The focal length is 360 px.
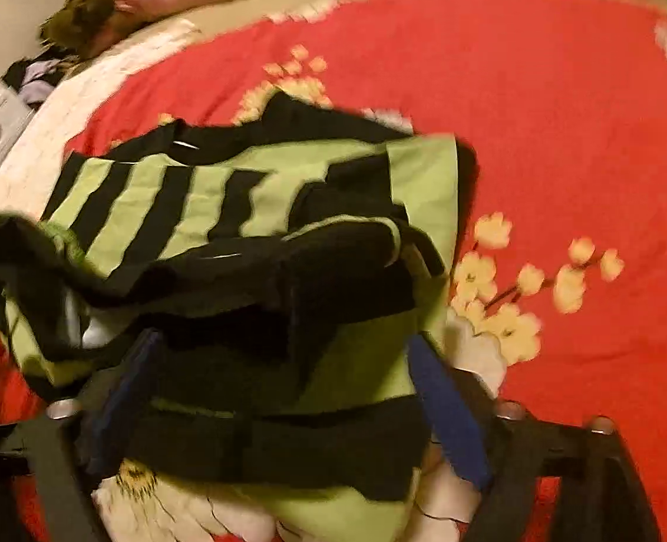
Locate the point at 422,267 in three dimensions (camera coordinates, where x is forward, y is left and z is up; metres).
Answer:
(0.176, -0.044, 0.001)

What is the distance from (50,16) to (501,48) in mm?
2774

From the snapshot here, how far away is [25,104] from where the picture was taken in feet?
3.759

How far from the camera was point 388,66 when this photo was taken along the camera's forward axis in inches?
11.30

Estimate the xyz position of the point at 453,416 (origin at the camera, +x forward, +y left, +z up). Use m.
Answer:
(0.080, -0.030, -0.035)

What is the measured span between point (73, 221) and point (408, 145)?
0.997ft

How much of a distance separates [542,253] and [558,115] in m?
0.120

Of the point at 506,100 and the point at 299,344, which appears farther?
the point at 506,100

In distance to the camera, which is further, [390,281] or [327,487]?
[390,281]

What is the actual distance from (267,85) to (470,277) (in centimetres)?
27.4

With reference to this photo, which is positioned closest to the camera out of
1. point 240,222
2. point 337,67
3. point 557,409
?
point 557,409

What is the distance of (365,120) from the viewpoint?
0.248 metres

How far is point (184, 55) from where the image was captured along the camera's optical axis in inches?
17.06

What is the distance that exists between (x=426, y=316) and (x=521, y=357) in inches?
2.07

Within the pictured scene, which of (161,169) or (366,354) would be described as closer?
(366,354)

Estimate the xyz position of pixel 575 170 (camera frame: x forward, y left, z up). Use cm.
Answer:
(18.9, -15.9, 5.9)

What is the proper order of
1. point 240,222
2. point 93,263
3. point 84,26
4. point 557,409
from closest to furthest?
1. point 557,409
2. point 240,222
3. point 93,263
4. point 84,26

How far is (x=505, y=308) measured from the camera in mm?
169

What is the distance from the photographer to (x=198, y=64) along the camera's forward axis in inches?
15.74

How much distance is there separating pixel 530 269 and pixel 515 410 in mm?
122

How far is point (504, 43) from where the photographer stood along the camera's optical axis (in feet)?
0.857

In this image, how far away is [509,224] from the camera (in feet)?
0.622

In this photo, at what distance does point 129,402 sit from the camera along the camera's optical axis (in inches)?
3.11
